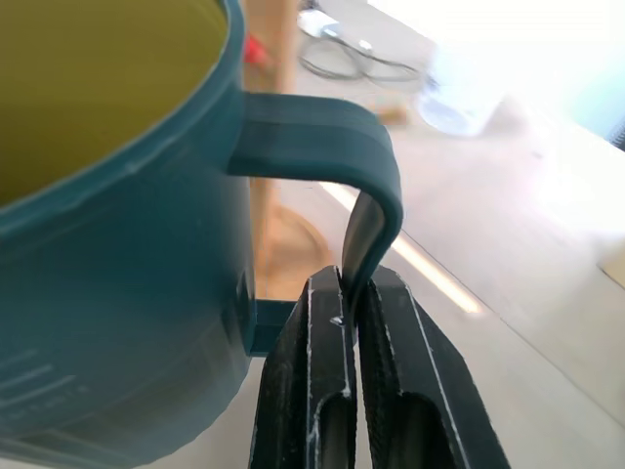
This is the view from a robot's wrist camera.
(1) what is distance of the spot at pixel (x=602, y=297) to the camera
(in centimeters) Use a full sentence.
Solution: The z-distance from the camera to the spot at pixel (x=602, y=297) is 32.5 centimeters.
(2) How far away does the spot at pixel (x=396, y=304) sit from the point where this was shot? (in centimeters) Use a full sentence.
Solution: From the lens, the spot at pixel (x=396, y=304) is about 7.2 centimeters away.
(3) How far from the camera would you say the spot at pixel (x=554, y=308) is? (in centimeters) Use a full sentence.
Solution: The spot at pixel (x=554, y=308) is at a depth of 31.1 centimeters.
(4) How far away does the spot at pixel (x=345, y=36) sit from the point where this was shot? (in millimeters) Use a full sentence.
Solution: Along the camera's viewing axis, the spot at pixel (x=345, y=36) is 576 millimeters out.
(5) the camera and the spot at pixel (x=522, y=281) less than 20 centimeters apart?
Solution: no
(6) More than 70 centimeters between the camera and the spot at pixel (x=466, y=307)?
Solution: no
